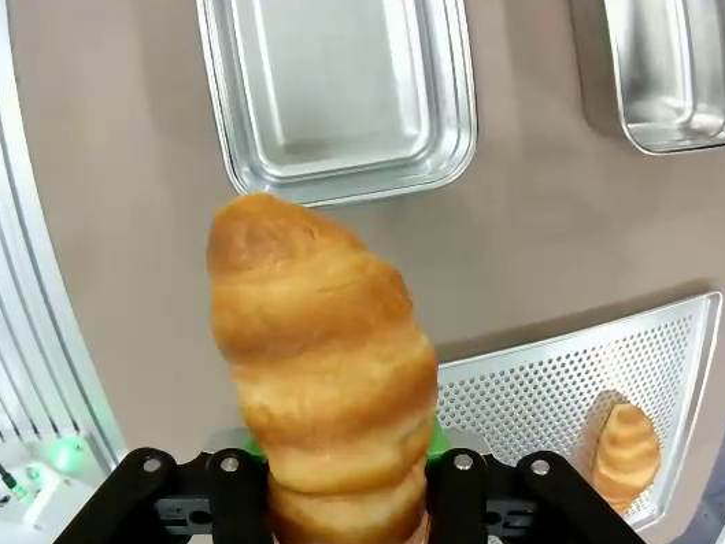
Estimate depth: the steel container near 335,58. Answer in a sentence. As far as I can tell, the steel container near 335,58 is 11 inches from the camera.
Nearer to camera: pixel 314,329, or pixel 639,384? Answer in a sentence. Of the two, pixel 314,329 and pixel 639,384, the one nearest the camera is pixel 314,329.
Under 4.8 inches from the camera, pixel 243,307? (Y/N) Y
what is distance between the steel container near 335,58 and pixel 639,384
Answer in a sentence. The steel container near 335,58 and pixel 639,384 sit about 15 inches from each other.
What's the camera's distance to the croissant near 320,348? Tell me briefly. The croissant near 320,348 is at a depth of 4 inches.
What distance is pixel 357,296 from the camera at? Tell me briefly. In camera coordinates, pixel 357,296 has a depth of 4 inches.
